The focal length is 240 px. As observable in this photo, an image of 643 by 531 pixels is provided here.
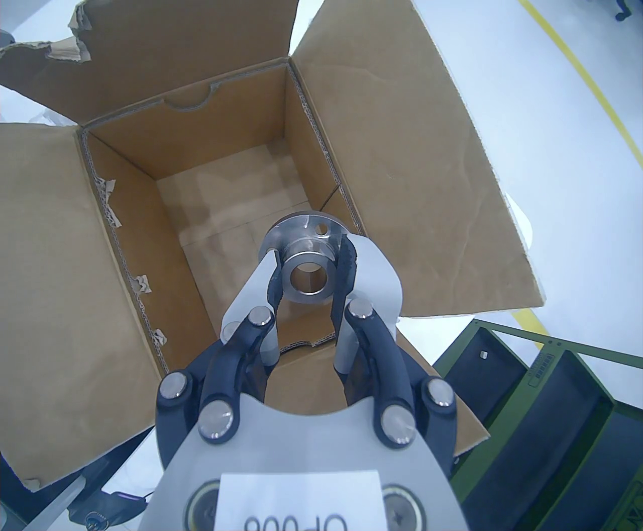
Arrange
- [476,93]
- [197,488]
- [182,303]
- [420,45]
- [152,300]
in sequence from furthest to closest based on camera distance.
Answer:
[476,93] > [182,303] > [152,300] > [420,45] > [197,488]

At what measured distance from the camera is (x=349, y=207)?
0.865 feet

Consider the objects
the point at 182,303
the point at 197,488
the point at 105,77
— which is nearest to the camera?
the point at 197,488

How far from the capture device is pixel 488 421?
94.9 cm

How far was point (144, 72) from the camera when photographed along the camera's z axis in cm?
20.7

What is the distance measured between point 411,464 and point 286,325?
13.56 inches

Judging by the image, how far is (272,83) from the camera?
0.285m

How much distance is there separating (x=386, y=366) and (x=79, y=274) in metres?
0.272

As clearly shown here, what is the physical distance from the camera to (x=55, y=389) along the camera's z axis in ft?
0.603

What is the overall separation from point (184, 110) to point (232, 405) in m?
0.318

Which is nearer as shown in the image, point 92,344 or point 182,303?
point 92,344

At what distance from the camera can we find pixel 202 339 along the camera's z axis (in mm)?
338

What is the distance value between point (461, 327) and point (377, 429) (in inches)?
18.46

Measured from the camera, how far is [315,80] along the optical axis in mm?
245

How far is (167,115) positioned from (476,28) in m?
1.742

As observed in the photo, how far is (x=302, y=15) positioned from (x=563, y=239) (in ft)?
5.243

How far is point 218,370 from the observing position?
0.070 m

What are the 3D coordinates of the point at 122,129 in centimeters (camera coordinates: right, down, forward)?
(-21.2, -14.2, 25.7)

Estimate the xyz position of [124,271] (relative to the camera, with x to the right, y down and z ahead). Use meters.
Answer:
(-0.186, 0.015, 0.233)

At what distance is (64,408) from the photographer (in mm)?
185

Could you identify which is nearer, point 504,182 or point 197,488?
point 197,488

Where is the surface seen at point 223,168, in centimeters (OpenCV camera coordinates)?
(-14.9, -14.6, 39.7)

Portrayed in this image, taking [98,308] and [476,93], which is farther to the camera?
[476,93]
